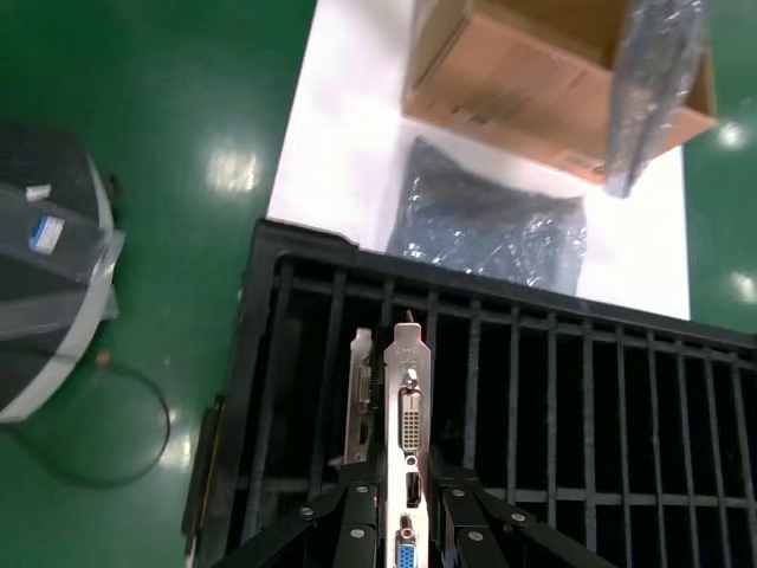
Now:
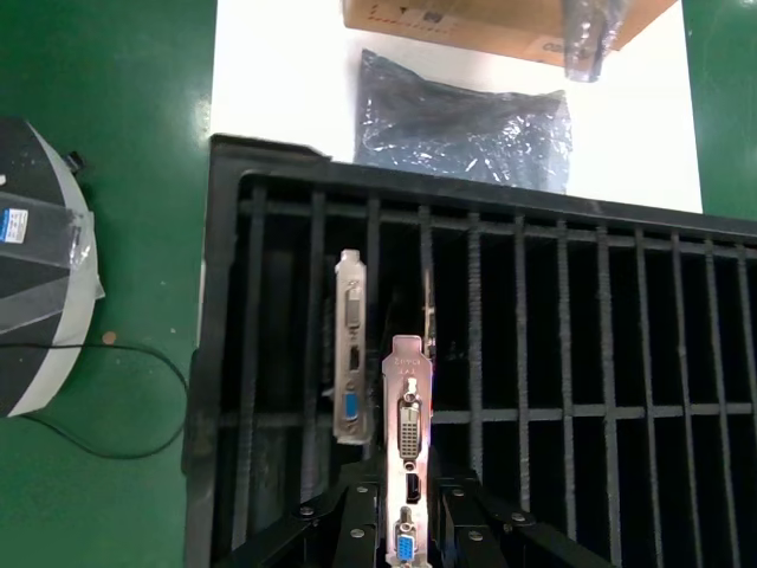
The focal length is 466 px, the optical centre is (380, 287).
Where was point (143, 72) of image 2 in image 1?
[190, 117]
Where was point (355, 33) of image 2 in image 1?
[411, 121]
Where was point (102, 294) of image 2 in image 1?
[114, 314]
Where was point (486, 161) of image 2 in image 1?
[510, 247]
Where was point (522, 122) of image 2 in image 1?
[544, 218]
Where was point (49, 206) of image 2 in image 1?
[84, 221]
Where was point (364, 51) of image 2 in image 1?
[418, 138]
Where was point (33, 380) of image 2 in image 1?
[27, 387]
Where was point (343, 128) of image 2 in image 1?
[388, 200]
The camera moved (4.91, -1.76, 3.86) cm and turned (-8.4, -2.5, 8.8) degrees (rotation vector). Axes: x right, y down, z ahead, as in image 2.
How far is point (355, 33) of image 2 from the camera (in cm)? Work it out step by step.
Match in image 1: (411, 121)
Lens distortion: small
Without the rotation = (411, 121) rotated by (8.4, 2.5, -8.8) degrees = (401, 34)
Parallax in x = 401 − 355 = 46 px
Pixels from centre = 401 − 380 = 21 px
Depth = (focal length × move right − pixels from centre × move ahead) / parallax = (466 × 4.91 − 21 × 3.86) / 46 = (2288.06 − 81.06) / 46 = 2207 / 46 = 48.0 cm
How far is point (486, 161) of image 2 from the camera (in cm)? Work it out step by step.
Match in image 1: (510, 247)
Lens distortion: small
Without the rotation = (510, 247) rotated by (8.4, 2.5, -8.8) degrees = (523, 154)
Parallax in x = 523 − 486 = 37 px
Pixels from centre = 523 − 380 = 143 px
Depth = (focal length × move right − pixels from centre × move ahead) / parallax = (466 × 4.91 − 143 × 3.86) / 37 = (2288.06 − 551.98) / 37 = 1736.08 / 37 = 46.9 cm
